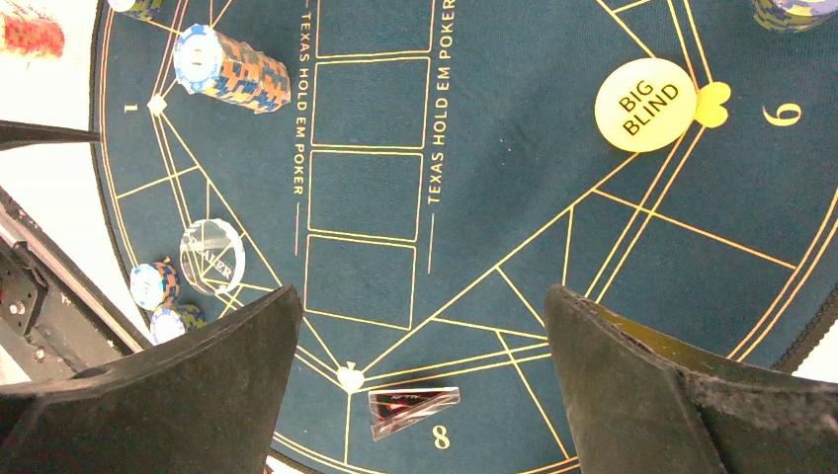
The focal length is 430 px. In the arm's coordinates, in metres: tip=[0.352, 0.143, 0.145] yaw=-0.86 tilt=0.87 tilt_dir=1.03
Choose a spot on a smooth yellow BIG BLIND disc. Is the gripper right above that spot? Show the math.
Smooth yellow BIG BLIND disc: pixel (647, 98)
Where the gripper would land: (498, 256)
Gap right in the picture ≈ 0.084 m
Gap up in the picture ≈ 0.090 m
Picture right, in the arm's axes = (cos(yaw), sin(yaw)) = (cos(-0.86), sin(-0.86)) = (0.652, -0.758)
Picture up, in the arm's axes = (-sin(yaw), cos(yaw)) = (0.758, 0.652)
Move = gap right · picture right + gap up · picture up = 0.084 · (0.652, -0.758) + 0.090 · (0.758, 0.652) = (0.123, -0.005) m
New position = tip + move = (0.352, 0.143) + (0.123, -0.005) = (0.475, 0.138) m
Length of the move = √(0.123² + (-0.005)²) = 0.123 m
Lined up (within 0.02 m)? 0.123 ≥ 0.02, so no
